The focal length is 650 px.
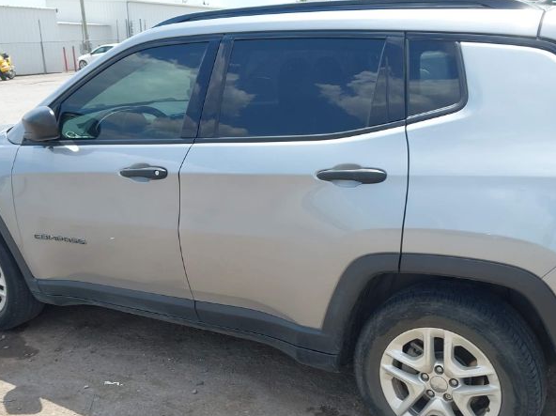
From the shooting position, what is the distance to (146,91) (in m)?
3.52

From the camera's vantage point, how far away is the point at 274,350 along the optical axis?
3.83 metres

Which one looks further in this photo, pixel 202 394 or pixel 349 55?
pixel 202 394

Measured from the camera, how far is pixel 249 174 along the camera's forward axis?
2.93 metres

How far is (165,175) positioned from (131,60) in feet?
2.46

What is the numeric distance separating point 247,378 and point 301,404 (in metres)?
0.40

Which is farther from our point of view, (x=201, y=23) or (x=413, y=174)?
(x=201, y=23)

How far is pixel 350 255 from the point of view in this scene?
2681 mm

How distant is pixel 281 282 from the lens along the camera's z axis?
9.70 feet

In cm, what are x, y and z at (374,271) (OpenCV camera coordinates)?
(40, 26, 264)

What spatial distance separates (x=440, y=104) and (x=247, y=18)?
1152 mm

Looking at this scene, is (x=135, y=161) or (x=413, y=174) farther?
(x=135, y=161)

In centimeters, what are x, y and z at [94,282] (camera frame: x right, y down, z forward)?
(-103, 42, 369)

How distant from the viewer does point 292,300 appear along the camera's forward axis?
296cm

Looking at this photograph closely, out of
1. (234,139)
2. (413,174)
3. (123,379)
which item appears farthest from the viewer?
(123,379)

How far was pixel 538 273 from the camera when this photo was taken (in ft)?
7.57

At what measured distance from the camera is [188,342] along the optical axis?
4001 millimetres

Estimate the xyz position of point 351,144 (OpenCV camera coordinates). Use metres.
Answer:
(0.31, -0.26, 2.70)

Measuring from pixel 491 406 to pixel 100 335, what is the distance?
8.40ft

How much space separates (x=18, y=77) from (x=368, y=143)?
36284 mm

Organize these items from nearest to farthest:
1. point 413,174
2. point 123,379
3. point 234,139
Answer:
point 413,174 → point 234,139 → point 123,379

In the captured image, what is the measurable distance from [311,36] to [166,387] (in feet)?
6.47

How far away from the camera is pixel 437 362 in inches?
104
